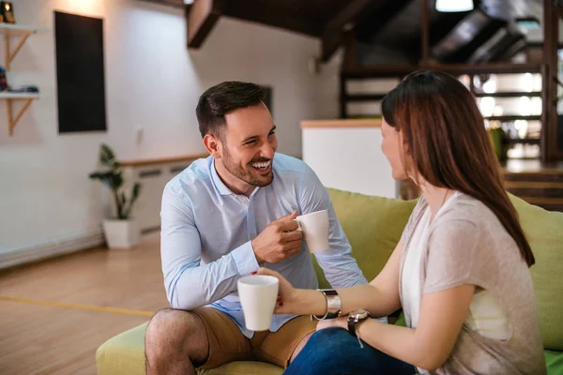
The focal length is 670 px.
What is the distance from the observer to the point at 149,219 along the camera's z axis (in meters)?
6.60

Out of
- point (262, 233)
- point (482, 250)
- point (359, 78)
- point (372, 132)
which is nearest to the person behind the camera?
point (482, 250)

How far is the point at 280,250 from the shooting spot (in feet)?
5.49

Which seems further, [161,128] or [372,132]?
[161,128]

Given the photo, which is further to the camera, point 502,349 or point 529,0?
point 529,0

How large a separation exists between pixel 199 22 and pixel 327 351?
6.04 metres

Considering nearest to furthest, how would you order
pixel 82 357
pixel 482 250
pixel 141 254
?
pixel 482 250, pixel 82 357, pixel 141 254

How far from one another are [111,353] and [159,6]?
526 centimetres

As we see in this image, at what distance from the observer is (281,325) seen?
6.30 ft

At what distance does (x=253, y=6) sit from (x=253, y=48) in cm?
57

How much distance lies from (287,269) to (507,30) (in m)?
14.6

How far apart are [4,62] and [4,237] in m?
1.33

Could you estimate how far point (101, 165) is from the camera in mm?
6125

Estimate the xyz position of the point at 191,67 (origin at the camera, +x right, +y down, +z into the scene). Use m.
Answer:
(-0.98, -1.32, 7.36)

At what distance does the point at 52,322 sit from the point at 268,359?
7.32 ft

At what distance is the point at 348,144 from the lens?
4742mm

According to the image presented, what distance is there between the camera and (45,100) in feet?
18.1

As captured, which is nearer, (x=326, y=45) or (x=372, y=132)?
(x=372, y=132)

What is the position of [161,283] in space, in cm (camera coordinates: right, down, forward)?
(-83, 66, 464)

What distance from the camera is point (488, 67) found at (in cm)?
936

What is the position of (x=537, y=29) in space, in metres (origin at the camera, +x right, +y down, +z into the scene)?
(6.07, -3.75, 15.98)

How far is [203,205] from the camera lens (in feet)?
6.43

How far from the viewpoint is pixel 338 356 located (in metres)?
1.37
